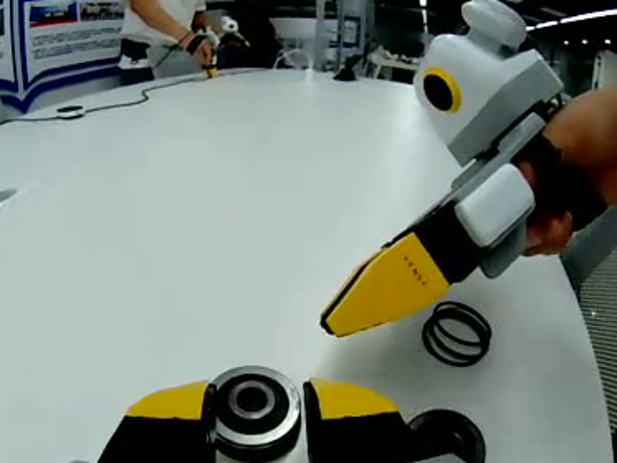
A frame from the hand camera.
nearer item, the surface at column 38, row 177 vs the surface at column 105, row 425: The surface at column 105, row 425
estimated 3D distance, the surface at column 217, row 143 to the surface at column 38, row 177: 261 millimetres
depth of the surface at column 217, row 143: 490 millimetres
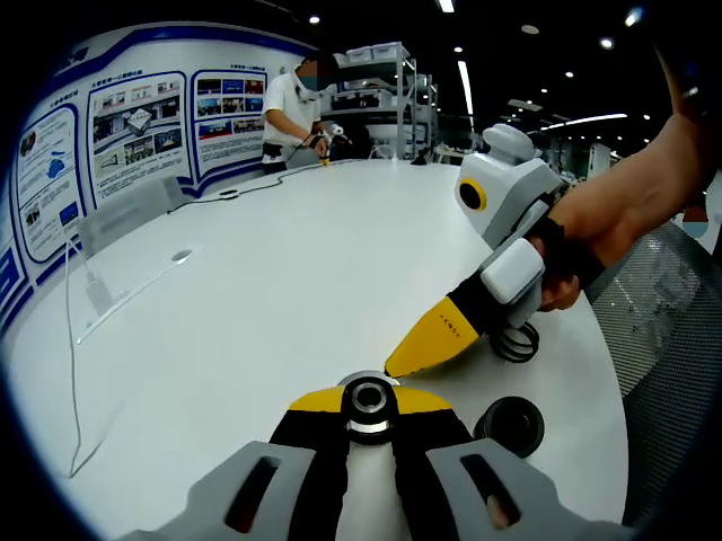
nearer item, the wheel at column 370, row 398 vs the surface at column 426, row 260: The wheel at column 370, row 398
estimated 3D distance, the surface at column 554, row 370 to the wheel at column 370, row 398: 149 millimetres
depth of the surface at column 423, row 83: 2486 millimetres
